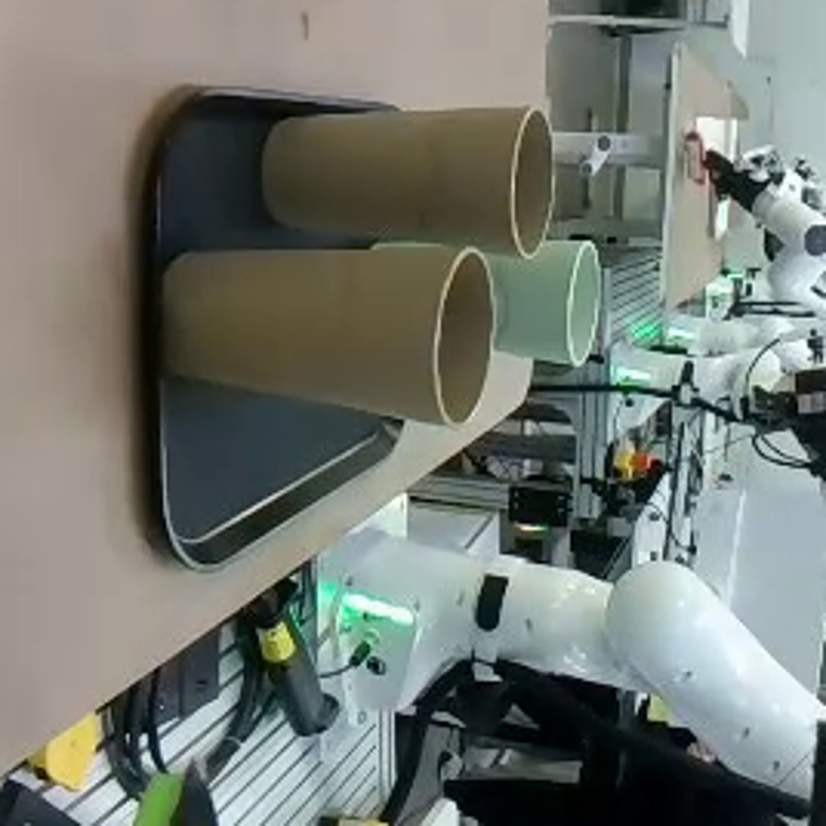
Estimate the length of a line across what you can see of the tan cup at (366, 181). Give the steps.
True size ≈ 17.0 cm
Endpoints: (263, 181), (553, 181)
Size in pixels = 553 − 263 = 290 px
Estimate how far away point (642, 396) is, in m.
2.70
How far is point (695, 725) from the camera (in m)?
1.02
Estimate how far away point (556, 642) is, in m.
1.09
